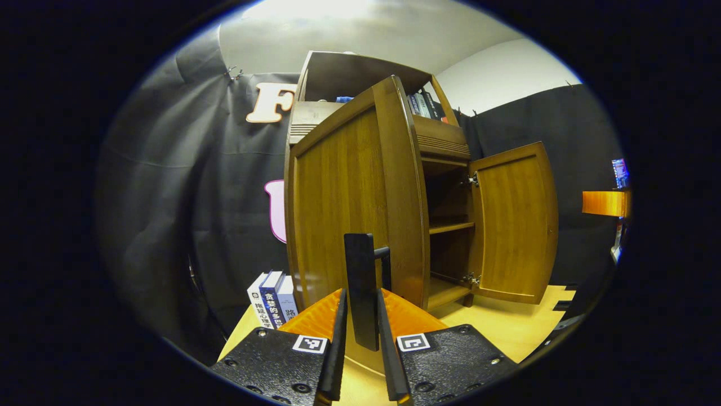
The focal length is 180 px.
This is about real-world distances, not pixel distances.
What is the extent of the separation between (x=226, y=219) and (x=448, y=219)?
0.838 meters

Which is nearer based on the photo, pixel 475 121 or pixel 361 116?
pixel 361 116

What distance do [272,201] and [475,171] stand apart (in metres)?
0.730

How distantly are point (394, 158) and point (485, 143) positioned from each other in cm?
141.3

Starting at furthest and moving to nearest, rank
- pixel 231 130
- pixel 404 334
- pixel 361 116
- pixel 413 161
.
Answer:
pixel 231 130, pixel 361 116, pixel 413 161, pixel 404 334

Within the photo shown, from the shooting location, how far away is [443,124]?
1.568 feet

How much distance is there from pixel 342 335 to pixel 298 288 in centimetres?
29.4

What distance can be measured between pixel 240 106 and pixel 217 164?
0.351 meters

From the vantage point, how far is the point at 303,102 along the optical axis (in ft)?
1.162

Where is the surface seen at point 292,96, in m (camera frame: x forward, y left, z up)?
(0.703, 0.338, 0.623)

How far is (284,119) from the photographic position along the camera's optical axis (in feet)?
2.287

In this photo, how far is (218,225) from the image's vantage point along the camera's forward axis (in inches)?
20.33

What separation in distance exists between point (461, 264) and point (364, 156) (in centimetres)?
58.6

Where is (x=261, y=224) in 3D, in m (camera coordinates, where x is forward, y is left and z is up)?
(0.623, 0.382, -0.082)

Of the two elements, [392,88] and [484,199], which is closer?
[392,88]

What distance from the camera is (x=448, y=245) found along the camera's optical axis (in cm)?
62.0

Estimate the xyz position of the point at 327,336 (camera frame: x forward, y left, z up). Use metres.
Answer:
(0.066, 0.016, -0.073)

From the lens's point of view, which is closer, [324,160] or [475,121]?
[324,160]

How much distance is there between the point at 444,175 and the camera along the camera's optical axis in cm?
61.1

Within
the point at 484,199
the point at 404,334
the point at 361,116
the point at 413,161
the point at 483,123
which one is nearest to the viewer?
the point at 404,334

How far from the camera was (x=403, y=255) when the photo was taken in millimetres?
147

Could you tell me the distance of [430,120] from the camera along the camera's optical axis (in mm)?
462

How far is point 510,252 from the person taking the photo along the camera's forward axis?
34.8 centimetres
